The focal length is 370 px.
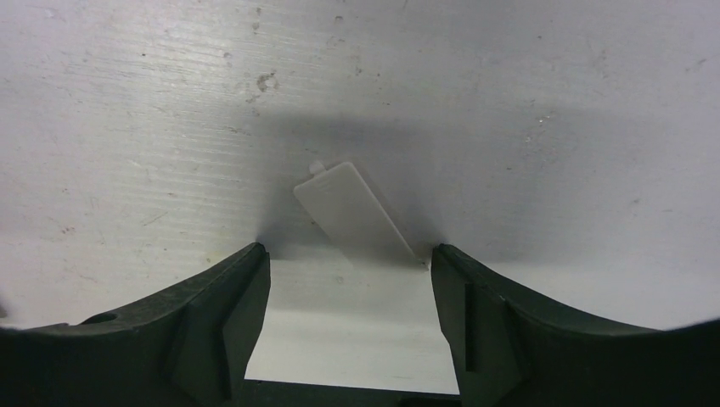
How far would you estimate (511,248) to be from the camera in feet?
0.487

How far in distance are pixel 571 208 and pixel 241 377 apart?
12.9 cm

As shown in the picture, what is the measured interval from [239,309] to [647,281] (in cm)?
17.0

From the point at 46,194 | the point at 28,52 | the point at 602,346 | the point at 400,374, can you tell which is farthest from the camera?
the point at 400,374

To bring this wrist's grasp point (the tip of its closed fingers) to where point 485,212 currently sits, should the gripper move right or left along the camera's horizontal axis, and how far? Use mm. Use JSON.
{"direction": "right", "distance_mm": 51}

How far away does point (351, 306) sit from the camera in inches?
6.75

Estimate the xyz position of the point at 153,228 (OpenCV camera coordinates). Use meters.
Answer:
(-0.080, 0.010, 0.143)

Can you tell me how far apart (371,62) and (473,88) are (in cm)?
3.1

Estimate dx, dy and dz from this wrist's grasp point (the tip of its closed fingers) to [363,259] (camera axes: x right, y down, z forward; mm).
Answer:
(6, 5, 3)

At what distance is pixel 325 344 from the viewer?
190 mm

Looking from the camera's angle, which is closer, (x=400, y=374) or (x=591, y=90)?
(x=591, y=90)

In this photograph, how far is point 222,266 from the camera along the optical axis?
0.369ft

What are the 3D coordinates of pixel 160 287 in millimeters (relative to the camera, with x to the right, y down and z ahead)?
(-88, 38, 164)

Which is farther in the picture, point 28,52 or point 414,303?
point 414,303

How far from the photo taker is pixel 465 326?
106 millimetres

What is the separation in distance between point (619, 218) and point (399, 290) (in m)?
0.091

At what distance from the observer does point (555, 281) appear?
0.526ft

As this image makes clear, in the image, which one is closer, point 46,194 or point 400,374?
point 46,194

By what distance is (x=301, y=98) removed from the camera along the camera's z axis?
4.40 inches

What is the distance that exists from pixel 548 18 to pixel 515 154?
0.137 feet

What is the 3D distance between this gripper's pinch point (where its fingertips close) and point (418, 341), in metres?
0.073

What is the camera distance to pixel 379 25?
9.9cm

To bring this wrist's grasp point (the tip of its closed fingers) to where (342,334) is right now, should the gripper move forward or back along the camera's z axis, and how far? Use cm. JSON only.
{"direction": "forward", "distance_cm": 3.5}

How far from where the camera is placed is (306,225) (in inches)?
5.58

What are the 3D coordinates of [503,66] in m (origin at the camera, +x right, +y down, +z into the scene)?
(0.042, -0.039, 0.106)

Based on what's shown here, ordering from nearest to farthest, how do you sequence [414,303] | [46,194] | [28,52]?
[28,52], [46,194], [414,303]

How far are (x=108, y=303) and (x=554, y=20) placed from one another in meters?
0.209
